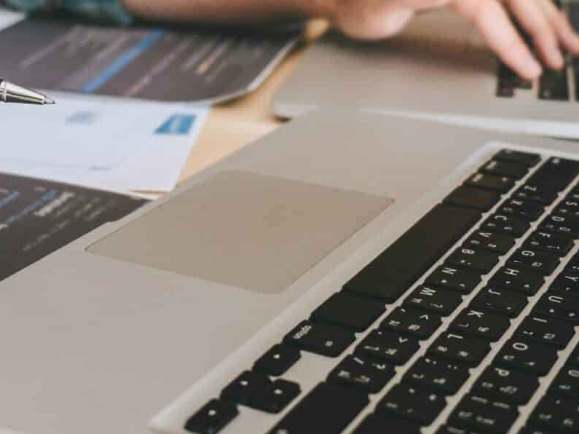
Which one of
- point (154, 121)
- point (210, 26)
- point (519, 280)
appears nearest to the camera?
point (519, 280)

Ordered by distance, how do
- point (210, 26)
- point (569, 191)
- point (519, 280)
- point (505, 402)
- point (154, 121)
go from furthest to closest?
point (210, 26) > point (154, 121) > point (569, 191) > point (519, 280) > point (505, 402)

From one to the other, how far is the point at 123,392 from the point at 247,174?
0.23 meters

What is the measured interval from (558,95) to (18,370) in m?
0.47

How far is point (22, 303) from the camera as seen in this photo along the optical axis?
1.38ft

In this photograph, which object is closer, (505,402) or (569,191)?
(505,402)

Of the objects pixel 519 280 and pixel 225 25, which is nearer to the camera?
pixel 519 280

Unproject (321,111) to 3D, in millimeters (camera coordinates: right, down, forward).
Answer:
(19, -66, 675)

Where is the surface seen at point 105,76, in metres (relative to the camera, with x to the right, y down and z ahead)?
(-0.13, -0.10, 0.78)

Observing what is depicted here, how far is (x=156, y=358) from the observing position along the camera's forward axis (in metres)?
0.38

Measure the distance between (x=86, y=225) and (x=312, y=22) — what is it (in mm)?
451

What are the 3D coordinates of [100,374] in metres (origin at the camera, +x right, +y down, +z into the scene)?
(-0.07, 0.05, 0.37)

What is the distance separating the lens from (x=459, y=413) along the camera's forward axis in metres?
0.35

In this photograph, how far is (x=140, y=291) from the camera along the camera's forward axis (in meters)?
0.43

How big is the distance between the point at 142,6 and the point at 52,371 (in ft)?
1.94

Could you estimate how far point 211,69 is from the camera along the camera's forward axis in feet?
2.62

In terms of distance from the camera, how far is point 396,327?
16.0 inches

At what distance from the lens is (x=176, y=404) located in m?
0.36

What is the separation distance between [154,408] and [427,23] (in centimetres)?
62

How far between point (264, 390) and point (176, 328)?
0.19ft

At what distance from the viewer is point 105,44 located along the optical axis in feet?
2.82

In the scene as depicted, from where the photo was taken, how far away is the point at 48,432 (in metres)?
0.35

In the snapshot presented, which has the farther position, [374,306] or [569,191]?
[569,191]
